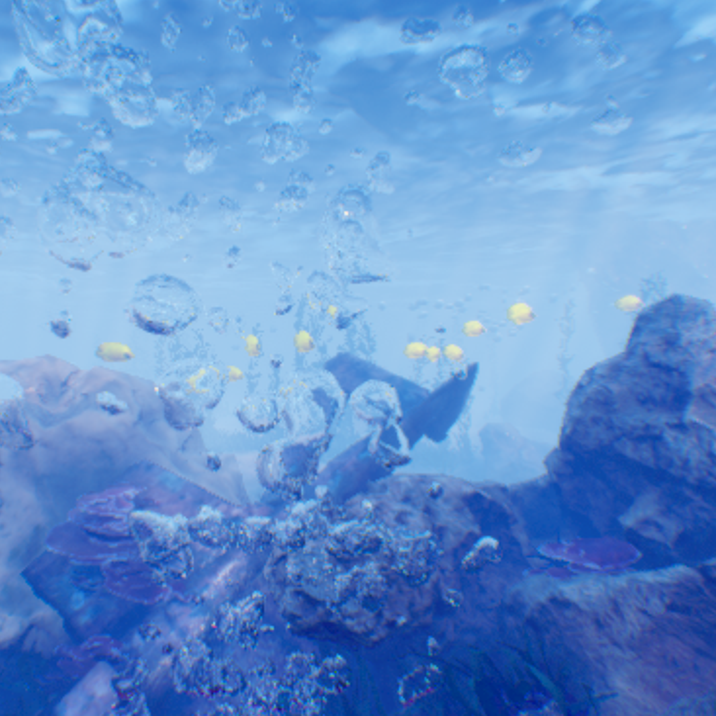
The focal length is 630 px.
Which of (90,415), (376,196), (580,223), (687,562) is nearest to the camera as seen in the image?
(687,562)

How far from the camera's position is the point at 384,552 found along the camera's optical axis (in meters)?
7.37

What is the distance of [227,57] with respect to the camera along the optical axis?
16582mm

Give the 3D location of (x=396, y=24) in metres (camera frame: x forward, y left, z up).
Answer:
(15.57, -0.86, 8.38)

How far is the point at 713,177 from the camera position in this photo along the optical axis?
3078 cm

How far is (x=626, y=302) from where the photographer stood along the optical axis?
1979 cm

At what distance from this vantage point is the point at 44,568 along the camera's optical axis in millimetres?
8820

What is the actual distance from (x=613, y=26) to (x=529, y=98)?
431 cm

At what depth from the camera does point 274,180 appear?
28.4m

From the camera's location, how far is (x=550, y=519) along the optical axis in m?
10.8

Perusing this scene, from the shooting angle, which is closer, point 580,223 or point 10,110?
point 10,110

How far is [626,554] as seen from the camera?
8.14m

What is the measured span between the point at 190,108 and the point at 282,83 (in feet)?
11.7

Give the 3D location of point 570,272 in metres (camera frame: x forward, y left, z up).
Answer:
(61.39, -18.98, 8.11)

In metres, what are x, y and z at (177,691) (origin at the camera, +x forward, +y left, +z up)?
(7.94, 2.35, -4.23)

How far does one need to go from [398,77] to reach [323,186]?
455 inches

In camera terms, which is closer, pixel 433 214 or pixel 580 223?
pixel 433 214

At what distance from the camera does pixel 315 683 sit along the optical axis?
8.37m

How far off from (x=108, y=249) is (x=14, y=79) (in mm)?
28301

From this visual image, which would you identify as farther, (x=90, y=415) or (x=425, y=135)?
(x=425, y=135)

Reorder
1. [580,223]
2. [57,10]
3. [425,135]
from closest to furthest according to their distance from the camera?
[57,10], [425,135], [580,223]

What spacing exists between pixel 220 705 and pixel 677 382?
7016 millimetres

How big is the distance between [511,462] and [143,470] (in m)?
17.1
